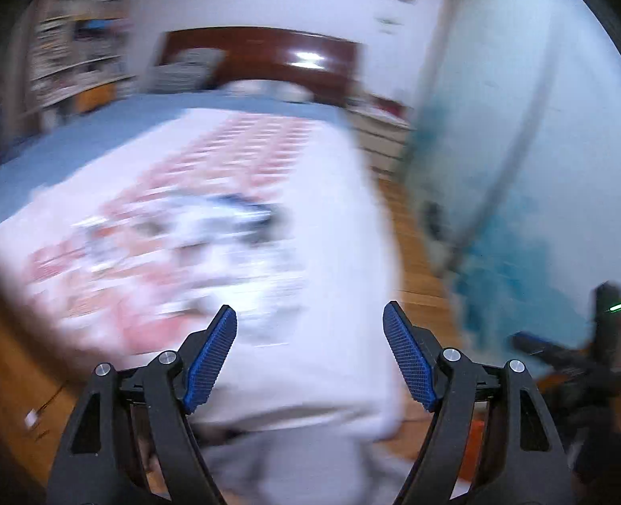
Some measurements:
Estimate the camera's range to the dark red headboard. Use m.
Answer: around 1.49m
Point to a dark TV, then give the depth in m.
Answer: no dark TV in this image
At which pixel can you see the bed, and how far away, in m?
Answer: (x=337, y=239), 0.42m
